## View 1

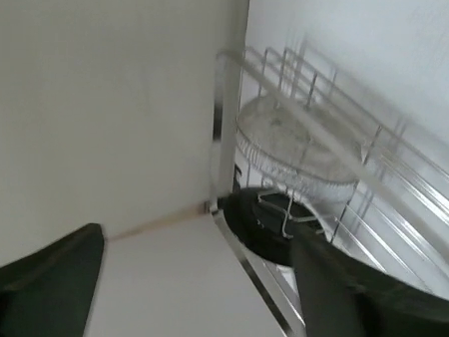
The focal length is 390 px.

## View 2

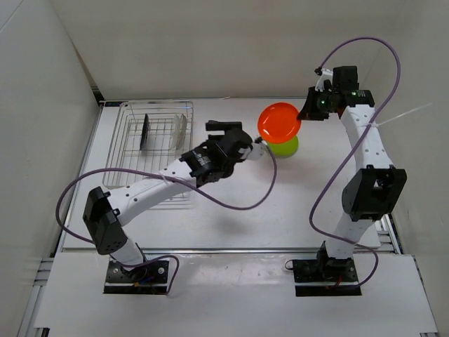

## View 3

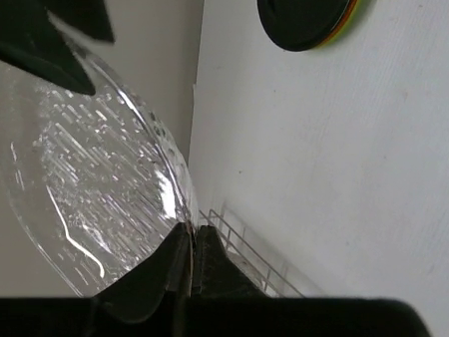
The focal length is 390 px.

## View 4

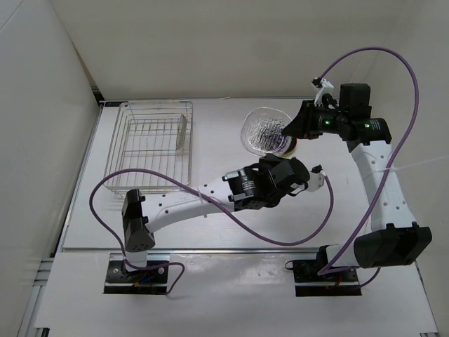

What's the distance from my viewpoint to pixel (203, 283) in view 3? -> about 8.6 cm
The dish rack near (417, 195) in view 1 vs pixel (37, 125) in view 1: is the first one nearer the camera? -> yep
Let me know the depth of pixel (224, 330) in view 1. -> about 68.9 cm
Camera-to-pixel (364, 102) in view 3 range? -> about 42.3 cm
